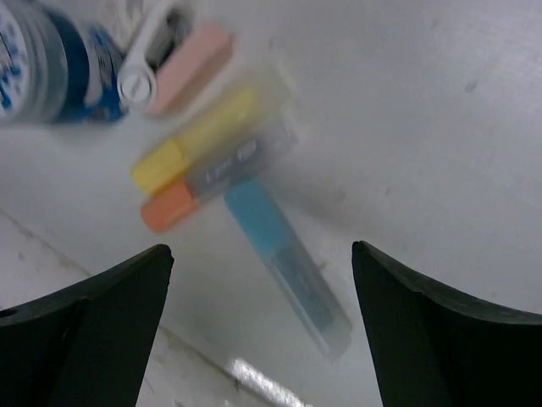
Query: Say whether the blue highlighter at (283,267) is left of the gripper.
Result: no
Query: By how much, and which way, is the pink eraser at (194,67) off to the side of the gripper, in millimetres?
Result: left 36 mm
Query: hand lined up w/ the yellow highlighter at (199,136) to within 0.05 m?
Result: yes
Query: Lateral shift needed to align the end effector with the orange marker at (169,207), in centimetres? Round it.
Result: left 6 cm
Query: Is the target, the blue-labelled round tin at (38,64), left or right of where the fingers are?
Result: left
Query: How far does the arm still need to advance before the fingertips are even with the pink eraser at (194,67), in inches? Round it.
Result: 3 in
